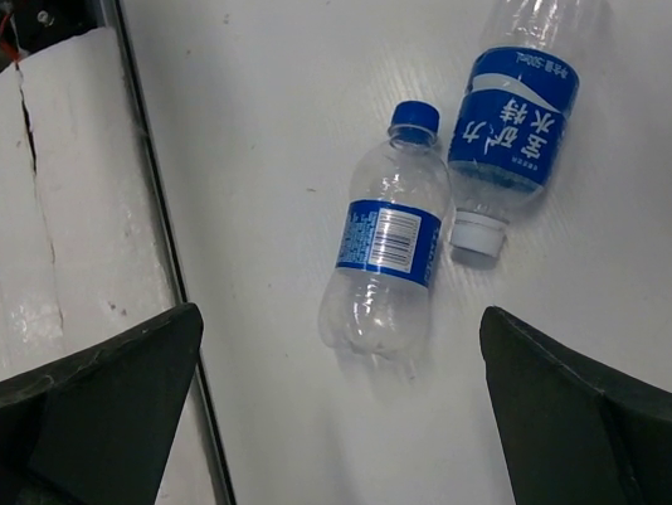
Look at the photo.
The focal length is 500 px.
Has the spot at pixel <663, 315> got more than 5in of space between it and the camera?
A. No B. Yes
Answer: B
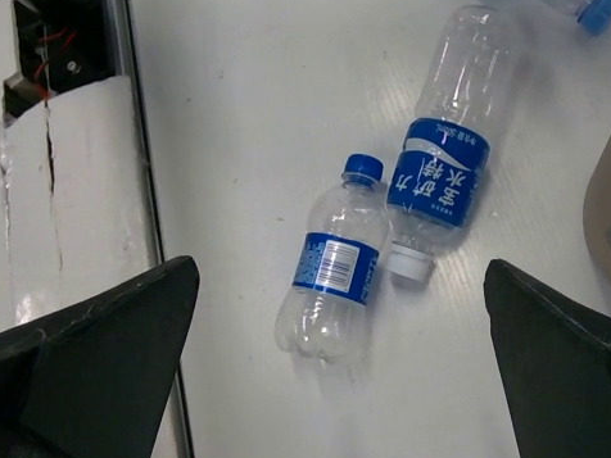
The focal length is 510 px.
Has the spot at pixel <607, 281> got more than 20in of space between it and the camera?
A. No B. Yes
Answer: A
